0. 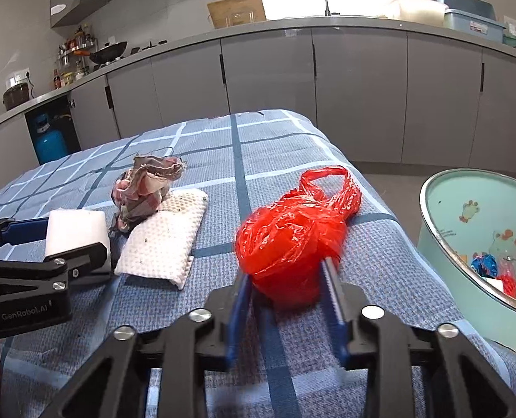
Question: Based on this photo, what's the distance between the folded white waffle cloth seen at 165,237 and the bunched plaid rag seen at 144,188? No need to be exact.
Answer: approx. 4 centimetres

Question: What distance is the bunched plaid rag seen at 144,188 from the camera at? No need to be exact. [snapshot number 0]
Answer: approx. 18 centimetres

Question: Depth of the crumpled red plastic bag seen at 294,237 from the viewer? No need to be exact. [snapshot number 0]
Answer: approx. 11 centimetres

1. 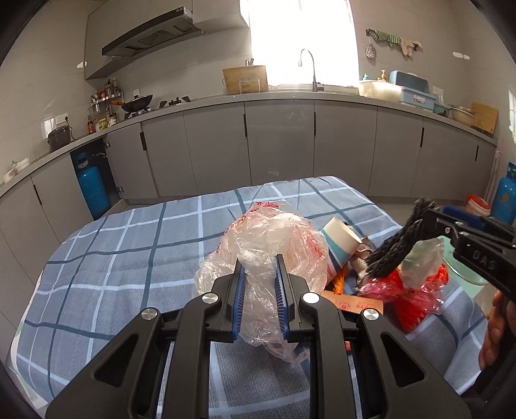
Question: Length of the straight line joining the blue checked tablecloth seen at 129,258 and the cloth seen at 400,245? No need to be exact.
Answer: approx. 46 centimetres

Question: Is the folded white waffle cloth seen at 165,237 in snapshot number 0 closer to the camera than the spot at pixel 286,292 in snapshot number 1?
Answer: no

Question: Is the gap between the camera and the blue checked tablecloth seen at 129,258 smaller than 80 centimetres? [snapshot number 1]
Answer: yes

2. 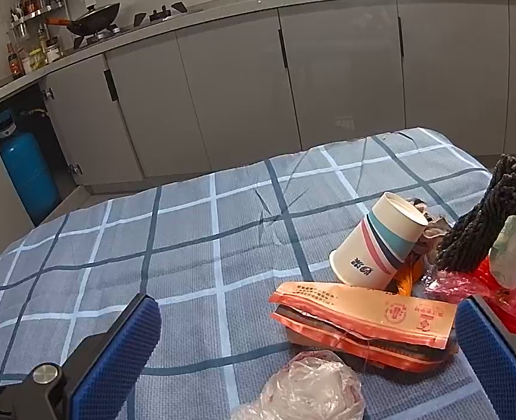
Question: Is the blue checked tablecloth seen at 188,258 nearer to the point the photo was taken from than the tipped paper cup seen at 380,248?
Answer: no

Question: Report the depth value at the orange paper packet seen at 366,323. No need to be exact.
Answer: approx. 28 centimetres

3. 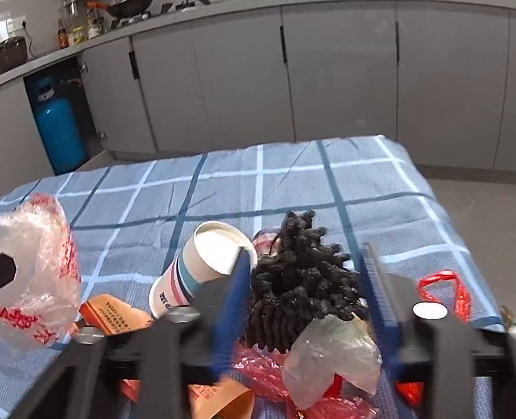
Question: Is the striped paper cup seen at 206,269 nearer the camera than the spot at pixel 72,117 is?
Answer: yes

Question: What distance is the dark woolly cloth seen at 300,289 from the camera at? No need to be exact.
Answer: approx. 12 centimetres

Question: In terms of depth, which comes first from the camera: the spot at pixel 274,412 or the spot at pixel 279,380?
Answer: the spot at pixel 279,380

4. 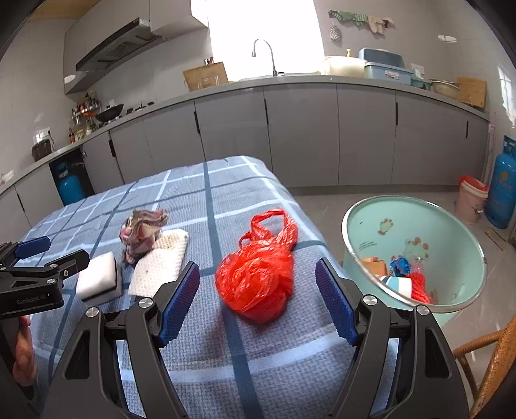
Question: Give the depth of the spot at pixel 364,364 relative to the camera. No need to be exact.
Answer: approx. 4 centimetres

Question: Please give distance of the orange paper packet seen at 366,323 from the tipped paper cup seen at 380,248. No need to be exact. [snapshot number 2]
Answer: approx. 7 centimetres

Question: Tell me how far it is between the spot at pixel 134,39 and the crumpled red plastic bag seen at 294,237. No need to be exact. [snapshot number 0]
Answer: approx. 226 centimetres

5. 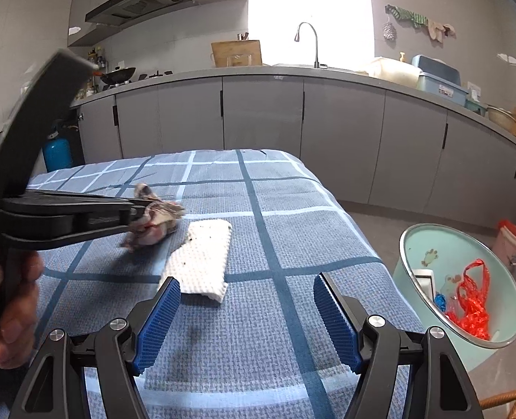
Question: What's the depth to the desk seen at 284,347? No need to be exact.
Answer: approx. 13 centimetres

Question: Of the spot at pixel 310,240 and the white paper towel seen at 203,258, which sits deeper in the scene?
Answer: the spot at pixel 310,240

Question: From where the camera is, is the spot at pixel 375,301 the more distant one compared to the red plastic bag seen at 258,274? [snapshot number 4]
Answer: no

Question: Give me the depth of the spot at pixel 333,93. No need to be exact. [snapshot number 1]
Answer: approx. 97 centimetres

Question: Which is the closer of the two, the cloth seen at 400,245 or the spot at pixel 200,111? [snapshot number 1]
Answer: the cloth seen at 400,245

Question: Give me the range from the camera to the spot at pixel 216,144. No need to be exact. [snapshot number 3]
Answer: approx. 153 centimetres

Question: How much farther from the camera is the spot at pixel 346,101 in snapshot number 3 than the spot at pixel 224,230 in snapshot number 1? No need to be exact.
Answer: 75 centimetres

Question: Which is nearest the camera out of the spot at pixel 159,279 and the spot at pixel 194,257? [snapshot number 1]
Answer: the spot at pixel 159,279

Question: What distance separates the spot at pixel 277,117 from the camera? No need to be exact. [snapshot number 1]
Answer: approx. 111 centimetres

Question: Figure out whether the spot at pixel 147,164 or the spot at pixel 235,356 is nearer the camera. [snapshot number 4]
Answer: the spot at pixel 235,356

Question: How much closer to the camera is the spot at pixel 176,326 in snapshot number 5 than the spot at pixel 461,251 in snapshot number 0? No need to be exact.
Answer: 12 centimetres

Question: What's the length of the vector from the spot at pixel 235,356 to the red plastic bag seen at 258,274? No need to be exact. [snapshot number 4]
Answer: approx. 6 centimetres

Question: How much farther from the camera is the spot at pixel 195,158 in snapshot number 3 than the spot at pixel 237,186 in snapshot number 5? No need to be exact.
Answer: 22 centimetres

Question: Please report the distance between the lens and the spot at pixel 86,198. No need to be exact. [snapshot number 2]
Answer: approx. 192 centimetres

